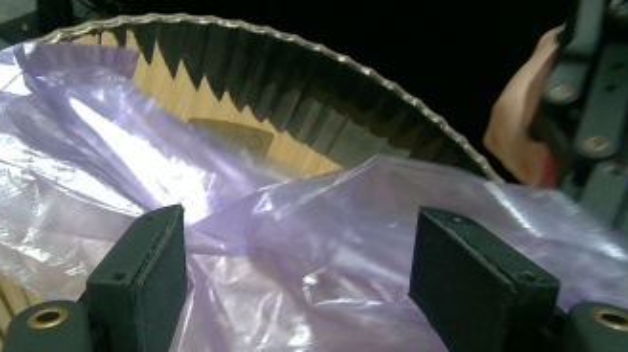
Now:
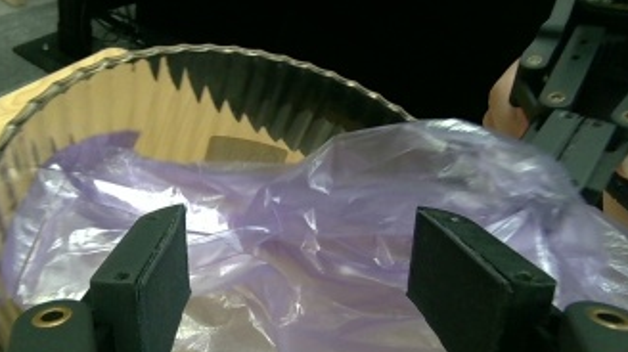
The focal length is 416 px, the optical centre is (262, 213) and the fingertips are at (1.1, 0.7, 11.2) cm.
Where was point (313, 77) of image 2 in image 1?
[299, 51]
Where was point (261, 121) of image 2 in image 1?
[244, 100]
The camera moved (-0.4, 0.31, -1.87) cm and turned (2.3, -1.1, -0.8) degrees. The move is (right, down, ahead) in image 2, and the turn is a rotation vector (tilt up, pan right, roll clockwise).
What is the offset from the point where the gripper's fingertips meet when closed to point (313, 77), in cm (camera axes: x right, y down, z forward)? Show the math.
Match in image 1: (299, 51)
Lens distortion: small
Without the rotation = (299, 51) rotated by (-2.3, 1.1, 0.8) degrees = (309, 70)
Shift in y = 70 − 77 = -7 px, too small to triangulate
Depth ≈ 21.8 cm
Right of the camera = (x − centre x) × depth / focal length = (313 − 262) × 21.8 / 416 = 2.7 cm
Down from the camera = (y − centre y) × depth / focal length = (77 − 213) × 21.8 / 416 = -7.1 cm
Offset = (right, down, depth) − fingertips = (2.7, -7.1, 21.8) − (1.1, 0.7, 11.2) = (1.6, -7.8, 10.6) cm
Between the fingers? no
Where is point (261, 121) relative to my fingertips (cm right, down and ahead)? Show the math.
Match in image 1: (244, 100)
Lens distortion: small
Without the rotation = (244, 100) rotated by (-2.3, 1.1, 0.8) degrees = (254, 118)
Shift in x = 254 − 261 = -7 px, too small to triangulate
Depth ≈ 23.3 cm
Right of the camera = (x − centre x) × depth / focal length = (261 − 262) × 23.3 / 416 = -0.1 cm
Down from the camera = (y − centre y) × depth / focal length = (121 − 213) × 23.3 / 416 = -5.2 cm
Offset = (right, down, depth) − fingertips = (-0.1, -5.2, 23.3) − (1.1, 0.7, 11.2) = (-1.2, -5.9, 12.1) cm
Between the fingers? no
